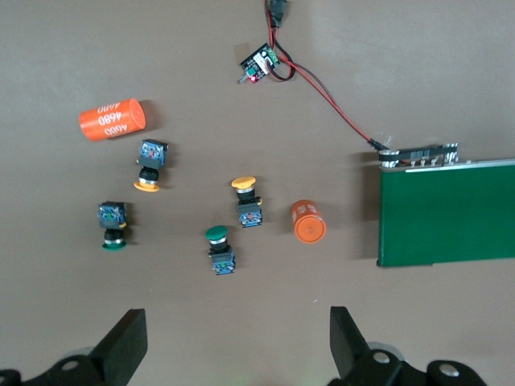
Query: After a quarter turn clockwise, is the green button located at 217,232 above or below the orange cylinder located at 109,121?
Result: below
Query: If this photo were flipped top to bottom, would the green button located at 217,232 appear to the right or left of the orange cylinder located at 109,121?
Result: right
